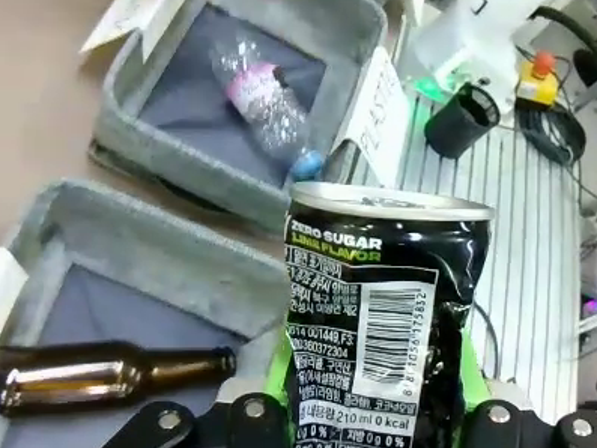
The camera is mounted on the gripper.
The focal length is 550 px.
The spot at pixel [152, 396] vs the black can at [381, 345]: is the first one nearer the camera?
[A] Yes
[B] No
B
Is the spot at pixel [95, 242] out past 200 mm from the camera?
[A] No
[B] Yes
B
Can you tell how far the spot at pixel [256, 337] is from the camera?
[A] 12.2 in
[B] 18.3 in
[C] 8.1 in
B
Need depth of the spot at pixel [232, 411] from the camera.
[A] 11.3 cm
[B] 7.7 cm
A
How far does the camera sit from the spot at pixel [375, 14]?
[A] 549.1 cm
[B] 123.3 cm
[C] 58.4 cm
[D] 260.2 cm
C
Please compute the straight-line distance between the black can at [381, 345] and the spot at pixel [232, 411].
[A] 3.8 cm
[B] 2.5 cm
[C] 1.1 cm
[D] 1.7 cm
A
